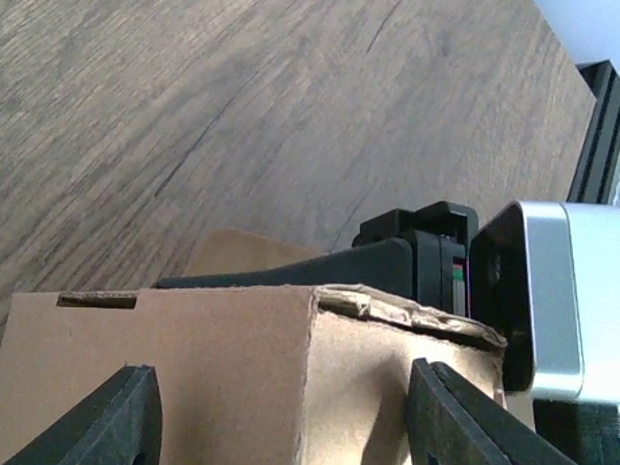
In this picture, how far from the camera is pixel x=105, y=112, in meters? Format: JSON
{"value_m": 0.248}
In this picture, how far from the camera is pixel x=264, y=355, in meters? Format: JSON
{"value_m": 0.093}
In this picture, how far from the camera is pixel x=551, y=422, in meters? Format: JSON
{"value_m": 0.115}
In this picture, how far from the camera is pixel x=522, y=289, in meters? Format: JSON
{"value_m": 0.115}
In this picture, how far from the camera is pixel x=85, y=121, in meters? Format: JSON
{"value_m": 0.242}
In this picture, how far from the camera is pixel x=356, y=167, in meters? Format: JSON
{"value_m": 0.345}
